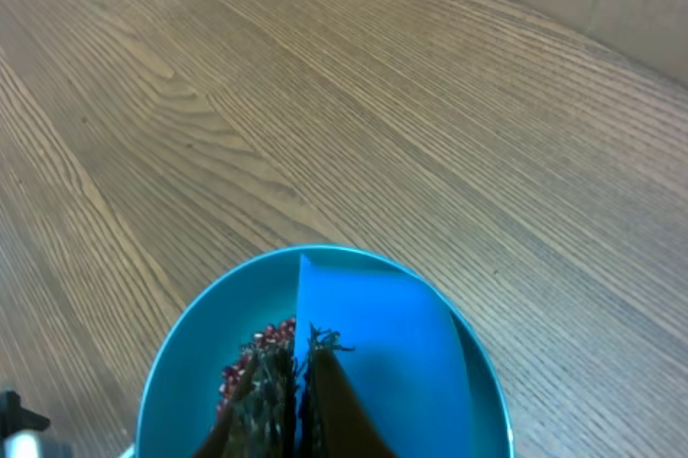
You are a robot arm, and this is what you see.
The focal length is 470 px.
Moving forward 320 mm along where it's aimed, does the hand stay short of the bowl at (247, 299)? Nope.
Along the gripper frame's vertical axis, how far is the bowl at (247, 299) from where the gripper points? 90 mm down.
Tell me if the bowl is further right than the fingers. Nope.
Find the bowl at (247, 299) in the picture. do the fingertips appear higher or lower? Lower.
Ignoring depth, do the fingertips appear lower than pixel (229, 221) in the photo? Yep.
